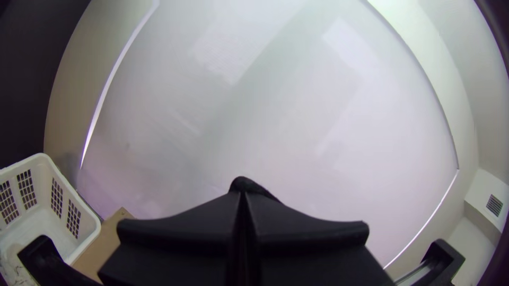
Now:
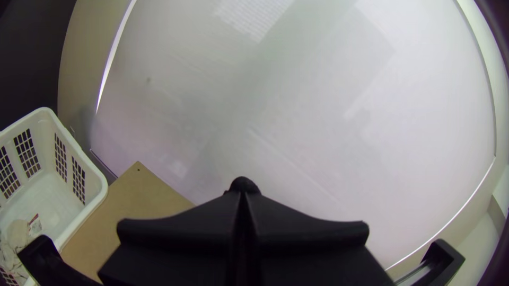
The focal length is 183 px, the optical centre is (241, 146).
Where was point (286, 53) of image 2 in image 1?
[231, 127]
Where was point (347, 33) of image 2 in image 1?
[281, 104]
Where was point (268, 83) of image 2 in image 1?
[219, 151]
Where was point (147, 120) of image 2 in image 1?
[127, 174]
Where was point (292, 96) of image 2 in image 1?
[238, 159]
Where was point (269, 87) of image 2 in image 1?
[219, 154]
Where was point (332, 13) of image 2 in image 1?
[269, 89]
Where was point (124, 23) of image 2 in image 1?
[108, 88]
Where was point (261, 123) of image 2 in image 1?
[215, 180]
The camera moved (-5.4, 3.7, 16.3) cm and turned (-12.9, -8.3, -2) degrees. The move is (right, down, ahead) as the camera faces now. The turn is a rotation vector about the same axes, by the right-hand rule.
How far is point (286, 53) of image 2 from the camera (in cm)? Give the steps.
In image 1: (231, 127)
Lens distortion: too large to triangulate
Depth by eye: about 40.4 cm
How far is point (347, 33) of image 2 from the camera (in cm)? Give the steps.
In image 1: (281, 104)
Lens distortion: too large to triangulate
Depth by eye: about 33.9 cm
